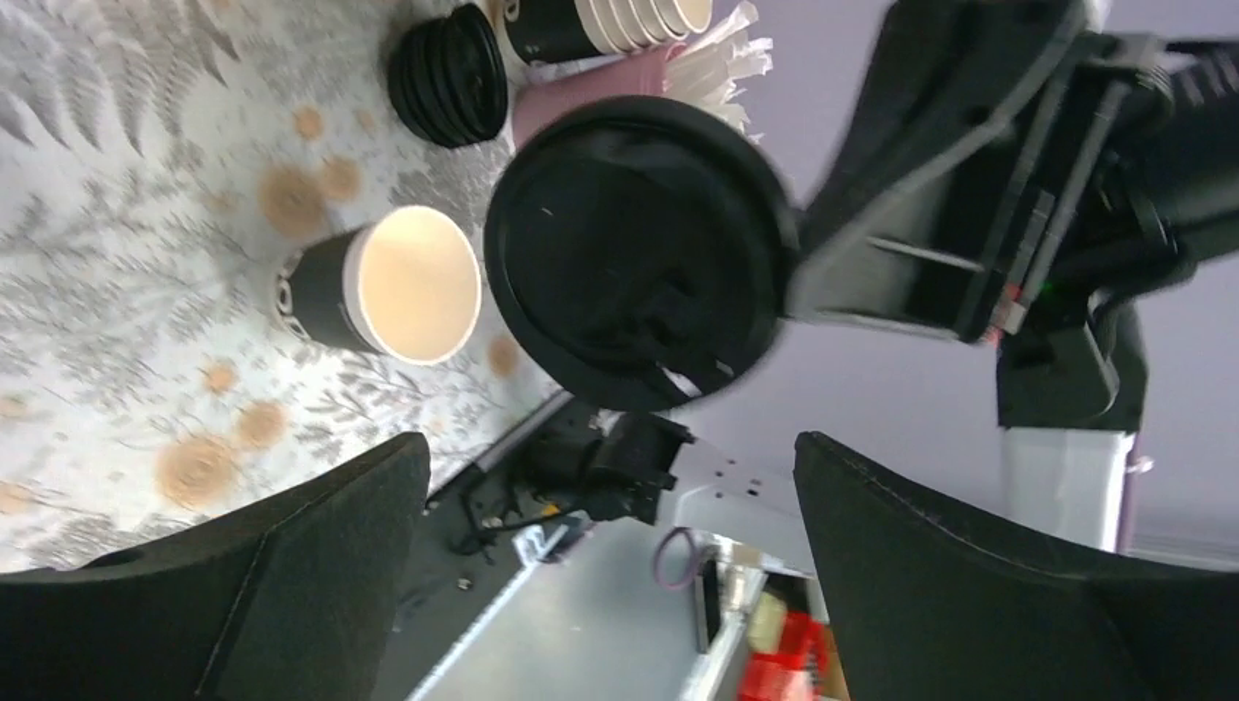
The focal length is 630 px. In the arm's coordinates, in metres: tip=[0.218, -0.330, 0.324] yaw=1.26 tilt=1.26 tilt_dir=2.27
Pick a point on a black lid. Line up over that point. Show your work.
Black lid: at (639, 218)
Going straight down, the gripper lands at: (87, 413)
Offset right in the image ~ 0.005 m
Offset up in the image ~ 0.053 m
Image right, in the arm's axes = (cos(yaw), sin(yaw)) = (cos(1.26), sin(1.26)) = (0.306, 0.952)
Image up, in the arm's axes = (-sin(yaw), cos(yaw)) = (-0.952, 0.306)
Move = offset right * image right + offset up * image up = 0.005 * (0.306, 0.952) + 0.053 * (-0.952, 0.306) = (-0.049, 0.021) m
Target = tip + move = (0.218, -0.330) + (-0.049, 0.021) = (0.169, -0.309) m
Distance to move = sqrt((-0.049)**2 + 0.021**2) = 0.053 m
Lined up before moving (within 0.02 m)? 0.053 >= 0.02, so no
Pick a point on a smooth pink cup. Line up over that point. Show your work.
Smooth pink cup: at (634, 76)
Going straight down, the gripper lands at: (87, 413)
Offset right in the image ~ 0.303 m
Offset up in the image ~ 0.272 m
Image right, in the arm's axes = (cos(yaw), sin(yaw)) = (cos(1.26), sin(1.26)) = (0.306, 0.952)
Image up, in the arm's axes = (-sin(yaw), cos(yaw)) = (-0.952, 0.306)
Move = offset right * image right + offset up * image up = 0.303 * (0.306, 0.952) + 0.272 * (-0.952, 0.306) = (-0.166, 0.372) m
Target = tip + move = (0.218, -0.330) + (-0.166, 0.372) = (0.052, 0.042) m
Distance to move = sqrt((-0.166)**2 + 0.372**2) = 0.407 m
Lined up before moving (within 0.02 m)? 0.407 >= 0.02, so no
